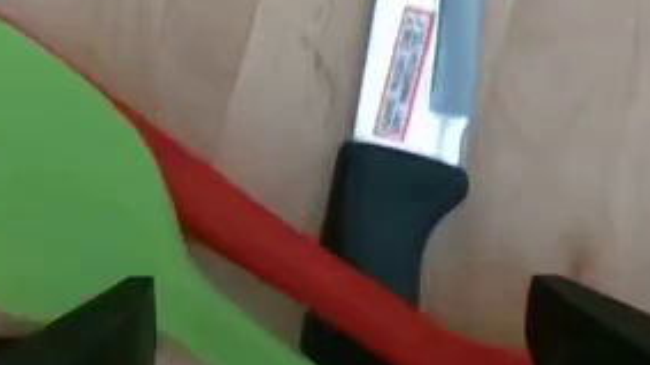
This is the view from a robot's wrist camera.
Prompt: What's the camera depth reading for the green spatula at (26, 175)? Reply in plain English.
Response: Close to 12 cm.

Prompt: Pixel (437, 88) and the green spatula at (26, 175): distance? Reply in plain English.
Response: Roughly 7 cm.

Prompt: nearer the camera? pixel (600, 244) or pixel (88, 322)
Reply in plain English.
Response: Going with pixel (88, 322).

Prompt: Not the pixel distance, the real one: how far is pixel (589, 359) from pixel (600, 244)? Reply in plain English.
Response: Roughly 6 cm.

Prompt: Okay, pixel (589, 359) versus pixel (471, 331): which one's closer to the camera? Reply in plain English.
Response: Pixel (589, 359) is nearer.

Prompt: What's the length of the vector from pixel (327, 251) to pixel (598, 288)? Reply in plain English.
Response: I get 5 cm.

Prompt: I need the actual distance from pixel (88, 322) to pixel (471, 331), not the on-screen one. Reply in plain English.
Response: The distance is about 8 cm.

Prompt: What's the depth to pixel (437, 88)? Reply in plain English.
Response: I'd estimate 14 cm.

